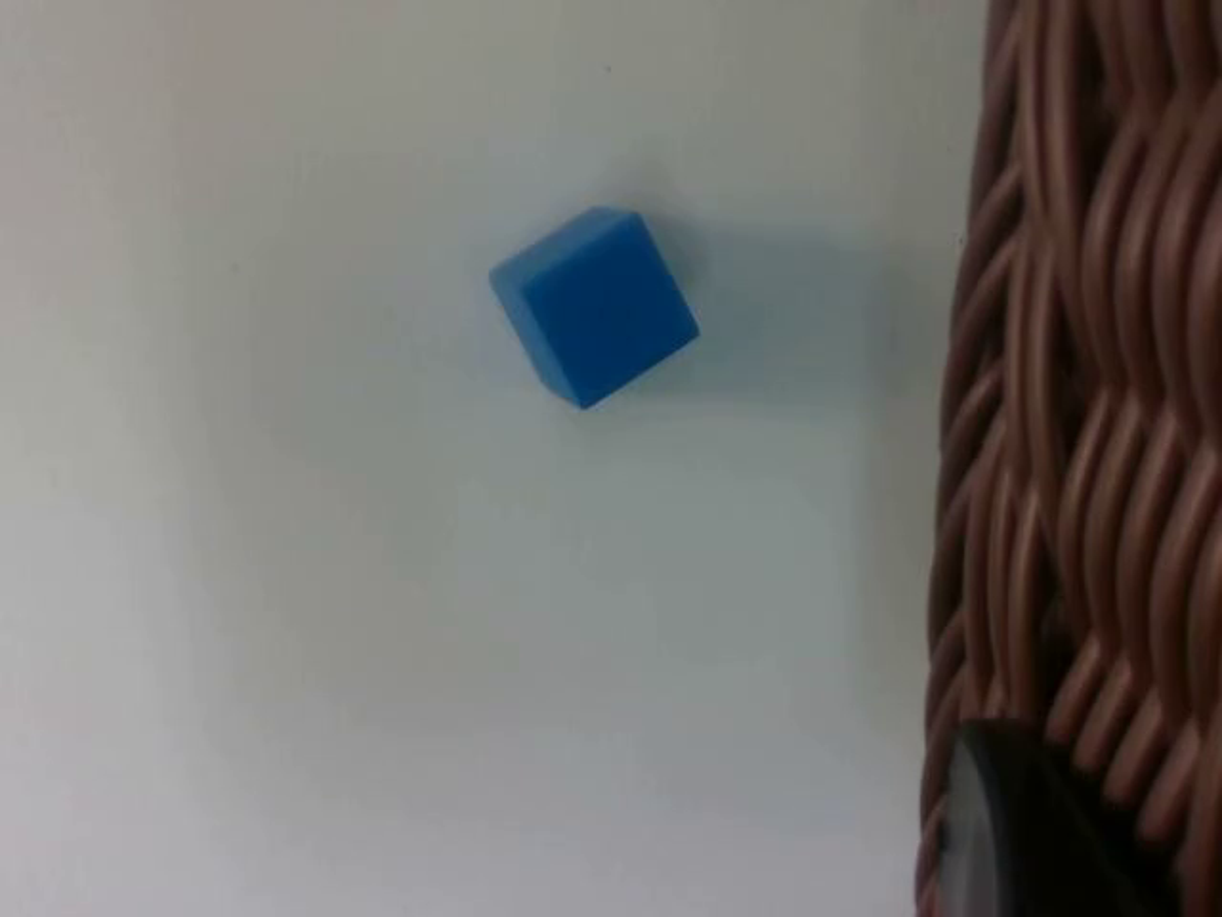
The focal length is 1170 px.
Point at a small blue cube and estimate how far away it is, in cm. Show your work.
Pixel: (594, 304)
Edge pixels: (554, 231), (634, 377)
Apparent span = √((634 − 554)² + (377 − 231)²) = 166 px
Physical span ≈ 3.6 cm
Distance from the camera = focal length × physical span ÷ apparent span = 1170 × 3.6 ÷ 166 = 25.4 cm
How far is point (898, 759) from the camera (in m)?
0.317
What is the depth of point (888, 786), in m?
0.318
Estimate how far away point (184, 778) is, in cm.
25.8
